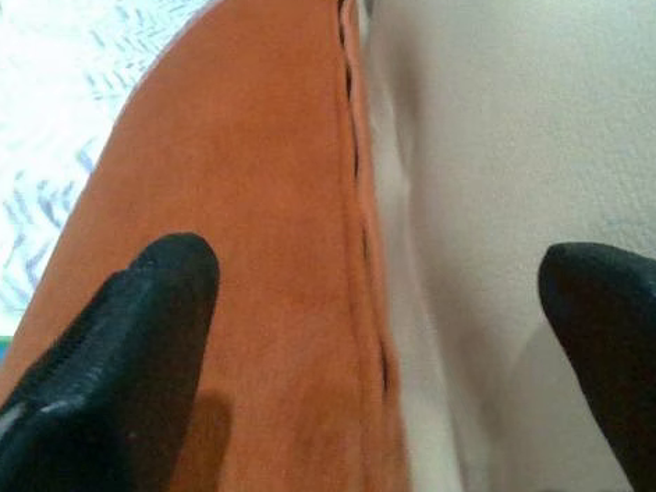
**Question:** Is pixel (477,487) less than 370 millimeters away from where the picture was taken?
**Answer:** yes

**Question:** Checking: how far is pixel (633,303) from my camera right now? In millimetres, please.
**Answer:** 77

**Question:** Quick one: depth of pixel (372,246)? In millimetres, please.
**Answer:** 190

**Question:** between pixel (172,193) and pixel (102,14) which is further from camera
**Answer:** pixel (102,14)

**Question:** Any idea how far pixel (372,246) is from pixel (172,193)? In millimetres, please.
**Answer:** 70

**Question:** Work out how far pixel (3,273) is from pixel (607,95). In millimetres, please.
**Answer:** 378

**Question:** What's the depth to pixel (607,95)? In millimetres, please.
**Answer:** 121

